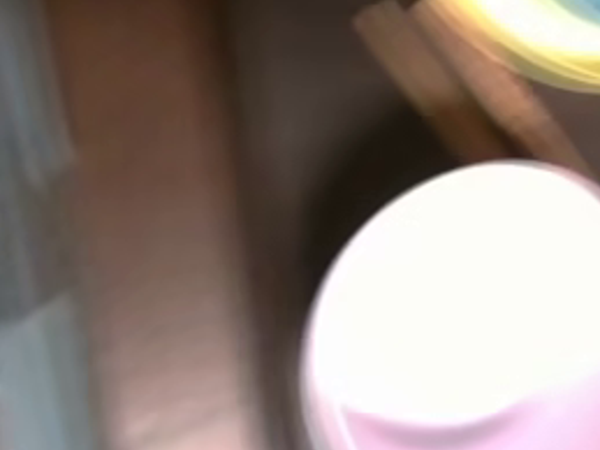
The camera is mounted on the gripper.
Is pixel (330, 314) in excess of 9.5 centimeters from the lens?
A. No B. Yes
B

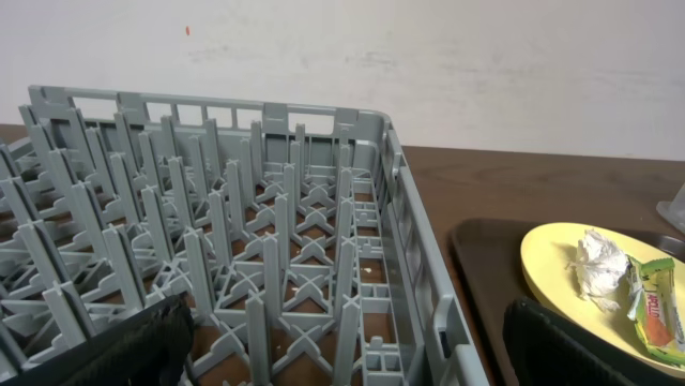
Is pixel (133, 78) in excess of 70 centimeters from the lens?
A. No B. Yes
A

